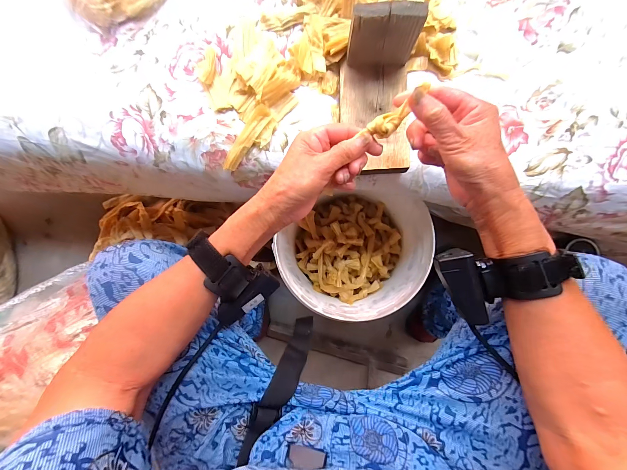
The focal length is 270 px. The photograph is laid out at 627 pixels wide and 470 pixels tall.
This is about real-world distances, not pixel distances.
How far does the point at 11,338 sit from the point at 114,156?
471mm

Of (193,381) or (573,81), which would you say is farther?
(573,81)

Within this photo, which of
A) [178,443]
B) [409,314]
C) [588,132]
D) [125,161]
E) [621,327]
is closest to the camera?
[621,327]

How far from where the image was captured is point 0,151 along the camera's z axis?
1.362 feet

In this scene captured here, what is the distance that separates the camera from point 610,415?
190 millimetres

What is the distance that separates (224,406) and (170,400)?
0.179ft

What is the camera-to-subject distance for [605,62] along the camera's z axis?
0.334 m

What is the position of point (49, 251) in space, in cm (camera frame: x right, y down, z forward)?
(-73.6, 4.7, 75.3)

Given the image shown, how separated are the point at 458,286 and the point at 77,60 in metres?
0.570

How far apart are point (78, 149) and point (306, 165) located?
1.225 ft

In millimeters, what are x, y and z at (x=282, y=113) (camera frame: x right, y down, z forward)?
(-40, -159, 354)

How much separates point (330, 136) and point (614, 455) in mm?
314

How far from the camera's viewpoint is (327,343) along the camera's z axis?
63.8cm

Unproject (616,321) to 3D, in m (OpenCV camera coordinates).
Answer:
(0.261, 0.074, 0.232)

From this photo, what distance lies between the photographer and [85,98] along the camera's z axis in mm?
366

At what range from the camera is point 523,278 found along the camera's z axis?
0.218 m

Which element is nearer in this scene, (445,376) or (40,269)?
(445,376)

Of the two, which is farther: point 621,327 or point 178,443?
point 178,443

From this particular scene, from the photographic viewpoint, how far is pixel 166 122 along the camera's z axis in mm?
364

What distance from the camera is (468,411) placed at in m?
0.272

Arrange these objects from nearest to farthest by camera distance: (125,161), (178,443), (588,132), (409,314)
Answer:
(178,443), (588,132), (125,161), (409,314)

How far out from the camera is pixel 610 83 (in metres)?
0.333

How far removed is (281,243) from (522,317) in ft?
1.132
